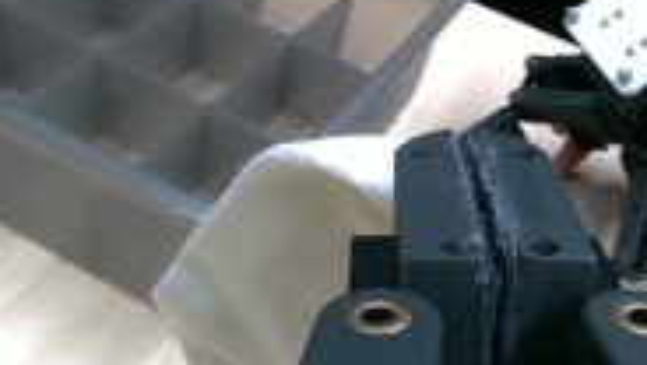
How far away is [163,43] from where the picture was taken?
0.395m

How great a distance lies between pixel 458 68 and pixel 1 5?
267mm

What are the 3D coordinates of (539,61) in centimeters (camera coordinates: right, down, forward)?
(11.5, -6.4, 39.2)

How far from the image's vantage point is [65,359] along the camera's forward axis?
295 mm

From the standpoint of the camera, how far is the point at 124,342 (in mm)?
305

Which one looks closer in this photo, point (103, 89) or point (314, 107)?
point (103, 89)

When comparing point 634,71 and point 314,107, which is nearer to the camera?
point 634,71

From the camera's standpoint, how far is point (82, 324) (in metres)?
0.306

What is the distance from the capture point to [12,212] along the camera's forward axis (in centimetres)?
32.1

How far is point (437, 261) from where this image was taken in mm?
80

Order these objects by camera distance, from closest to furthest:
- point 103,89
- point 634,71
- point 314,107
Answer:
point 634,71 → point 103,89 → point 314,107

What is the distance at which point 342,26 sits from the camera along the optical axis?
0.446 m

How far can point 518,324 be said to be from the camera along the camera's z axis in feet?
0.262

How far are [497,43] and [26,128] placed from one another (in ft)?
1.126

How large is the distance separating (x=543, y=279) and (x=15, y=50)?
0.351 meters

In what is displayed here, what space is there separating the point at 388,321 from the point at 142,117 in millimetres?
302

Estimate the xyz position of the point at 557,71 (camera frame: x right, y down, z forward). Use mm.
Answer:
(123, -58, 388)

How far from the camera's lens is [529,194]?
9.2cm

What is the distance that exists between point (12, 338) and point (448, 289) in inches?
10.10

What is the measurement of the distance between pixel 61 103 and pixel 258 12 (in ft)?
0.546

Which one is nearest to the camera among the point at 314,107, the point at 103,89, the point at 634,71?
the point at 634,71

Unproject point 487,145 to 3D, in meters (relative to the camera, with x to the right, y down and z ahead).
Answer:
(0.025, -0.006, 0.112)
